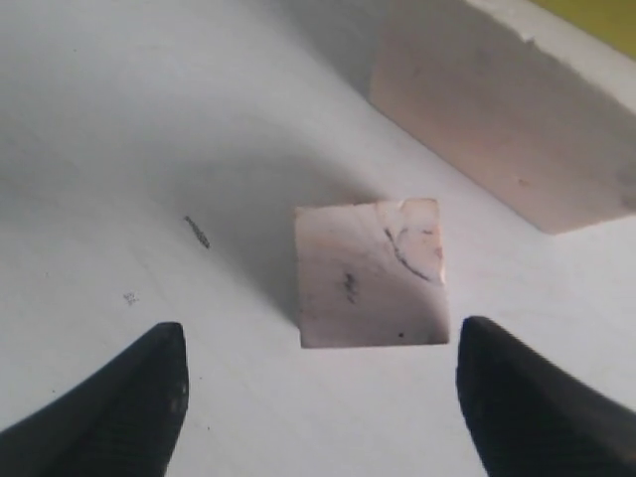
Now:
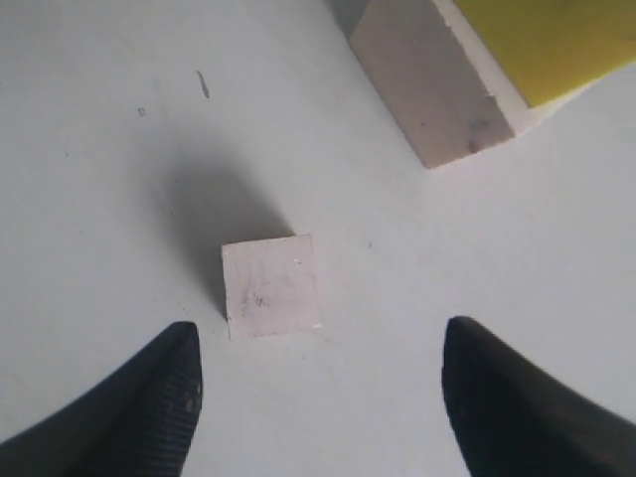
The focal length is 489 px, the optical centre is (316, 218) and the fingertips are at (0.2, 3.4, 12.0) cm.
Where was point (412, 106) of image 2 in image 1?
[498, 162]
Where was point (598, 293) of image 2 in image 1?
out of view
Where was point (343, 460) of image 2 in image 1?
out of view
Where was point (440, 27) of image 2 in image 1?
[513, 43]
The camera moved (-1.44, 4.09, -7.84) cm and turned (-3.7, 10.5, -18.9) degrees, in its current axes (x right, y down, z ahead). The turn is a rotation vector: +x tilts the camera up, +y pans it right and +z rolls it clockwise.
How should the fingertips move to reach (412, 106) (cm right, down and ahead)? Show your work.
Same point in image 1: (498, 162)
Lens distortion: small
Without the rotation = (498, 162) rotated by (3.7, -10.5, 18.9) degrees = (416, 179)
Shift in y = 179 − 106 = 73 px
Pixels from centre = 179 − 218 = -39 px
Depth = (focal length × move down − pixels from centre × move ahead) ÷ shift = (489 × 4.09 − (-39) × (-7.84)) ÷ 73 = (2000.01 − 305.76) ÷ 73 = 1694.25 ÷ 73 = 23.2 cm
Right of the camera = (x − centre x) × depth ÷ focal length = (412 − 316) × 23.2 ÷ 489 = 4.6 cm
Down from the camera = (y − centre y) × depth ÷ focal length = (106 − 218) × 23.2 ÷ 489 = -5.3 cm
From the fingertips = (right, down, depth) − fingertips = (4.6, -5.3, 23.2) − (0.2, 3.4, 12.0) = (4.4, -8.7, 11.2) cm
Is that point where the fingertips would close? no
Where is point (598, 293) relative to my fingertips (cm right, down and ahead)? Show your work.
Same point in image 1: out of view, so can't triangulate
Depth ≈ 27.6 cm
Right of the camera ≈ 15.7 cm
Down from the camera ≈ 4.2 cm
From the fingertips = (right, down, depth) − fingertips = (15.7, 4.2, 27.6) − (0.2, 3.4, 12.0) = (15.5, 0.8, 15.6) cm
Is that point where the fingertips would close? no
